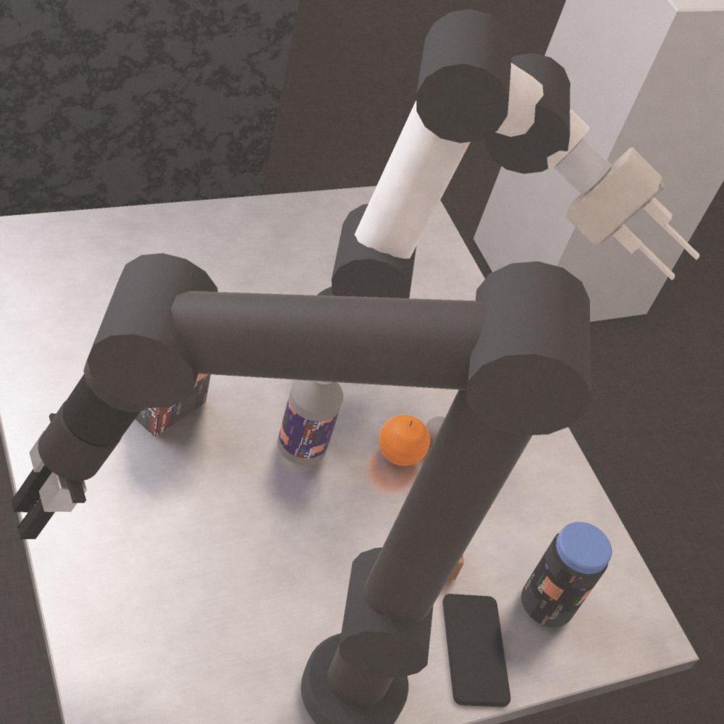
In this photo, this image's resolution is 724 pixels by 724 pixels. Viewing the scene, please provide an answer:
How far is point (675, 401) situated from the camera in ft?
9.82

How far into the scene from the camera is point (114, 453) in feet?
4.87

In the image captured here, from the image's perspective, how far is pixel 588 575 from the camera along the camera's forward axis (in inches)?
53.62

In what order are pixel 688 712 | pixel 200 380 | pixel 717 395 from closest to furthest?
pixel 200 380, pixel 688 712, pixel 717 395

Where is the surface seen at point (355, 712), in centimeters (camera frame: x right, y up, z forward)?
(-0.7, -38.6, 128.7)

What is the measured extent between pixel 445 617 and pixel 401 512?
0.40 metres

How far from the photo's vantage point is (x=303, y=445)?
1.50m

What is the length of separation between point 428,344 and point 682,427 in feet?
7.19

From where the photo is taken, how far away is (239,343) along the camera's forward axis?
942 mm

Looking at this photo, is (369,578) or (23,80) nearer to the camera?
(369,578)

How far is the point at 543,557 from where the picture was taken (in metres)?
1.41

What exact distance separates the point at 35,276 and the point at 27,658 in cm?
87.3

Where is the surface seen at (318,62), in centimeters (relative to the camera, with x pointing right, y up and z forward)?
(-13.4, 93.2, 363.2)

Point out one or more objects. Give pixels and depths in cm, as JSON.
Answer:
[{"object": "bottle", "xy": [309, 421], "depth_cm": 146.6}, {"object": "jar", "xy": [566, 574], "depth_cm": 136.5}]

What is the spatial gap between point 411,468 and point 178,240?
1.671 ft

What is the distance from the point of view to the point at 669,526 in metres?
2.72

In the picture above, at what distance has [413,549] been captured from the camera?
1.06 metres

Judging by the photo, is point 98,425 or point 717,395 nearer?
point 98,425
